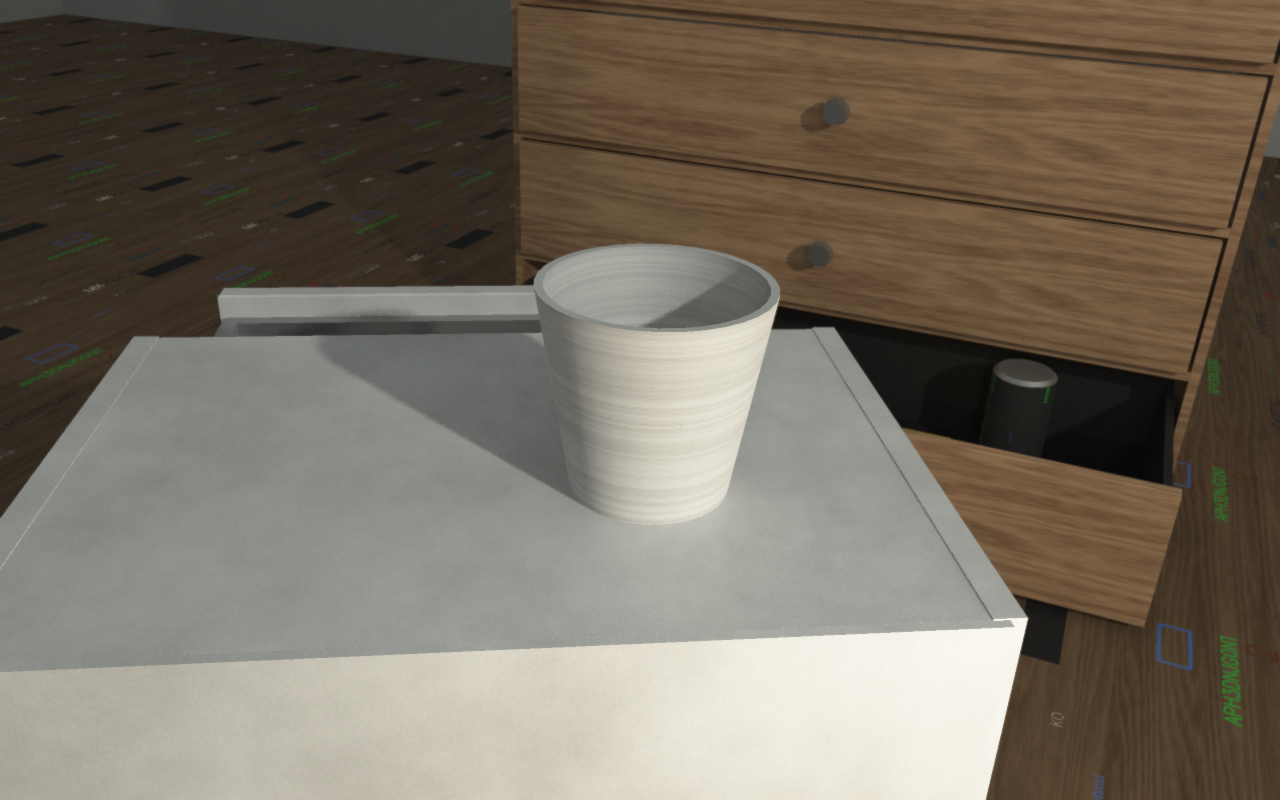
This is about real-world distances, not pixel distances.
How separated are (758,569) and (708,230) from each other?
0.949m

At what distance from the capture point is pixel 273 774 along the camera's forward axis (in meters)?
0.328

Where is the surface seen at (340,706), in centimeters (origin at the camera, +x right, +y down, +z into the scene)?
(-8.5, 8.7, 31.9)

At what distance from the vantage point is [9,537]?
357 mm

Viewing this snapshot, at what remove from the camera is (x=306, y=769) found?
32.8 centimetres

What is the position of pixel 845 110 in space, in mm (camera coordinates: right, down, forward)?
(207, -291, 1126)

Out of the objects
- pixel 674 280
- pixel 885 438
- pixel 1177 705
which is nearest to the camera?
pixel 674 280

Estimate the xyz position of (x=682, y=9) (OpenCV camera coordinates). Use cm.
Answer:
(4.5, -41.2, 118.1)

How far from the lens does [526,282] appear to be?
4.613 feet

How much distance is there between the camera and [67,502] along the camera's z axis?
1.237 feet

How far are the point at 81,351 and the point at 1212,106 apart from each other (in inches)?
53.15

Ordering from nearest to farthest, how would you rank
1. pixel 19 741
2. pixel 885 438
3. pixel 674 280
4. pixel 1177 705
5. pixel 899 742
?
pixel 19 741 < pixel 899 742 < pixel 674 280 < pixel 885 438 < pixel 1177 705

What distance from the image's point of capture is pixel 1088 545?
98.9 centimetres

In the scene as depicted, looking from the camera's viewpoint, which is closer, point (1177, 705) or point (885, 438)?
point (885, 438)

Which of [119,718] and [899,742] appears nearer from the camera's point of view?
[119,718]

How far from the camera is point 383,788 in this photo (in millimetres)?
335

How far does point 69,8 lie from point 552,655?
4409mm

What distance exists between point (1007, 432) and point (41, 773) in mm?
1040

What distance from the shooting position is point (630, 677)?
326 millimetres

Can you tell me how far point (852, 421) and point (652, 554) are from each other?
12.6 centimetres

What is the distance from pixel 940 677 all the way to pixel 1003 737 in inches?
24.01

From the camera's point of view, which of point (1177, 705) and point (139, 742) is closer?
point (139, 742)

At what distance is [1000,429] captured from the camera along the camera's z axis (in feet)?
3.921
